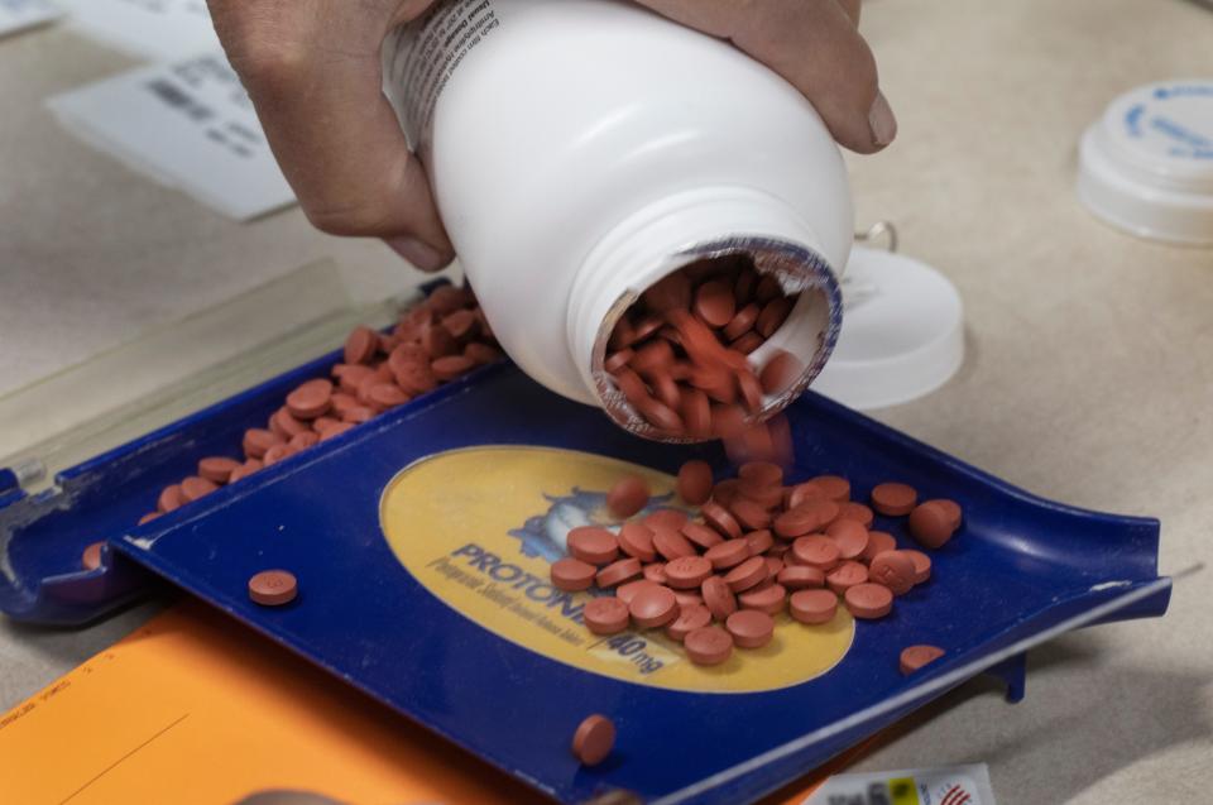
Q: Measure the width of the pill bottle neck from the image. [cm]
A: 4.9 cm
Q: Can u tell how long the bottle mouth opening is
[cm]
A: 5.1 cm
Q: What's your best estimate of how long the pile of red pills @ 748,556 is (cm)?
A: 8.1 cm
